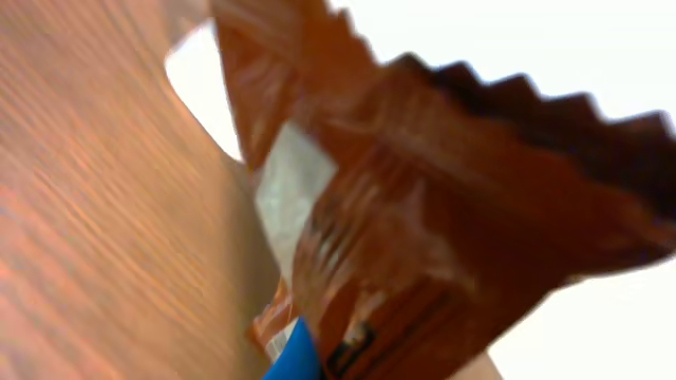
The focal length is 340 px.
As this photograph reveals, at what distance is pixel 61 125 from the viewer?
231 millimetres

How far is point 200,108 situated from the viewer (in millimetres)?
274

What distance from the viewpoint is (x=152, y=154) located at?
0.882 feet

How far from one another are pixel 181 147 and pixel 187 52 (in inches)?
3.12

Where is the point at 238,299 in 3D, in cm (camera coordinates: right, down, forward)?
(-8.8, 10.1, 31.1)

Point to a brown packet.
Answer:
(424, 190)

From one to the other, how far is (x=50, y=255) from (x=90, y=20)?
16.8cm

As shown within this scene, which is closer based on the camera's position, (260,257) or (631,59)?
(631,59)

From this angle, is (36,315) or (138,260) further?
(138,260)

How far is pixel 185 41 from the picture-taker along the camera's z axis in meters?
0.288

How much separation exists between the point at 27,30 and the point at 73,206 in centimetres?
11.8

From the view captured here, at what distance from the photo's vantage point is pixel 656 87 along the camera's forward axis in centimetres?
22.3

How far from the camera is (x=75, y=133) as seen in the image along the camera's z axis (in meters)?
0.236

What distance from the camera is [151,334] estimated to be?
0.863 feet

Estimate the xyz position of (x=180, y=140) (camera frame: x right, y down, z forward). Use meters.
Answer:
(-0.128, -0.040, 0.284)

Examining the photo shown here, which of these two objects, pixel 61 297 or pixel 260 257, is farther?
pixel 260 257

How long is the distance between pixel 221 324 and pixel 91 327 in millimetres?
97

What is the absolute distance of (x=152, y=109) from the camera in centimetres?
27.0
